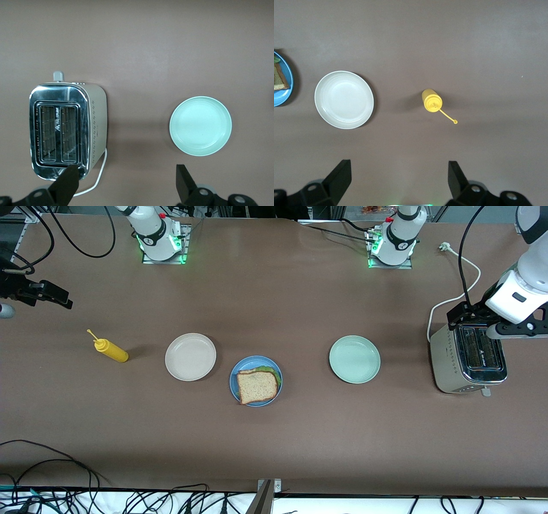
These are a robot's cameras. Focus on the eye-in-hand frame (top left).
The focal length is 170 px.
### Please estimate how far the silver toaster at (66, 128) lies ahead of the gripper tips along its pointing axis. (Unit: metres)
About 0.25 m.

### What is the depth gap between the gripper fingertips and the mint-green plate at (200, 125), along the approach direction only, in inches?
I'd say 15 in.

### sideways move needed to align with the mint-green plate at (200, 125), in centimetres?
Approximately 22 cm right.

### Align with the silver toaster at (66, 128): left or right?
It's left for the silver toaster at (66, 128).

